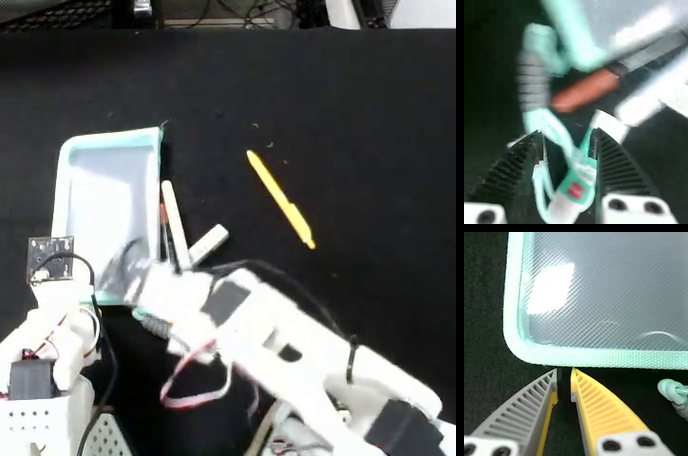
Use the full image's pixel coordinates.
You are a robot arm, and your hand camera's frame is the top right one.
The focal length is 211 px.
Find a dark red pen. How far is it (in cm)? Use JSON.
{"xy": [584, 90], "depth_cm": 14.3}
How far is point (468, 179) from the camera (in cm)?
15.6
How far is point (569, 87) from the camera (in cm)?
14.5
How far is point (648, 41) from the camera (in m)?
0.14
